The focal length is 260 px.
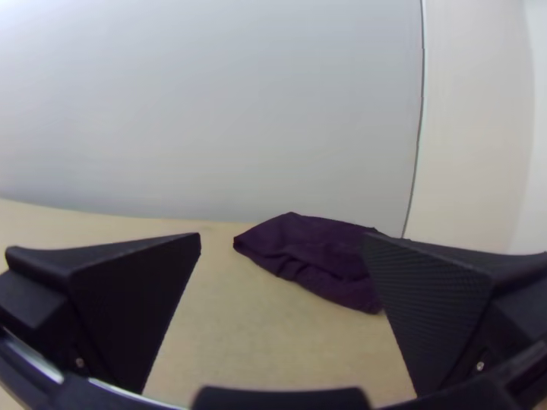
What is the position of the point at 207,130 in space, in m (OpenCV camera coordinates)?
(-0.152, -0.166, 0.560)

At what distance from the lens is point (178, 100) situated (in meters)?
0.525

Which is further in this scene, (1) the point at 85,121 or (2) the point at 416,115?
(2) the point at 416,115

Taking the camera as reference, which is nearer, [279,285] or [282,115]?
[279,285]

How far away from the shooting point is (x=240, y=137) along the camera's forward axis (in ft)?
1.905

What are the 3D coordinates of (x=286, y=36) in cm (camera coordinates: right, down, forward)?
(2.7, -39.5, 52.4)

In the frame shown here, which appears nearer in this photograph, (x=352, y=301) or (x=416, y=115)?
(x=352, y=301)

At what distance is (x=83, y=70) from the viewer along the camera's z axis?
44.3 cm

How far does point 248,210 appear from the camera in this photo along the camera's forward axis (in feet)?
2.080

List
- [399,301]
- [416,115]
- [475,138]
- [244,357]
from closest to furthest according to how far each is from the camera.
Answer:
[399,301] → [244,357] → [475,138] → [416,115]

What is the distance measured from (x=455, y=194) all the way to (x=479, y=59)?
38.4 cm

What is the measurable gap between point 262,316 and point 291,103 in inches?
18.58

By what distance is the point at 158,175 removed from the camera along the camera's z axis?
0.567m

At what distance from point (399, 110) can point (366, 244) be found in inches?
27.06

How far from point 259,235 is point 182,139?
0.288 metres

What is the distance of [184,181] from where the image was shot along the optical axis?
583 mm

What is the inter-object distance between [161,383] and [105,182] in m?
0.519

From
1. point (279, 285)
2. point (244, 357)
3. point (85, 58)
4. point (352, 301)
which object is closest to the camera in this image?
point (244, 357)

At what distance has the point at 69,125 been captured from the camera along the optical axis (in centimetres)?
47.9

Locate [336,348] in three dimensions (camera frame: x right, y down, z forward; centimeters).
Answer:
(6.6, 15.7, 24.6)

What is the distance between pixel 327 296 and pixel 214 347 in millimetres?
162

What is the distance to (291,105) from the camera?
0.582m

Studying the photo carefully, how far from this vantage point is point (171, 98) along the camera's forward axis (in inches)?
20.49
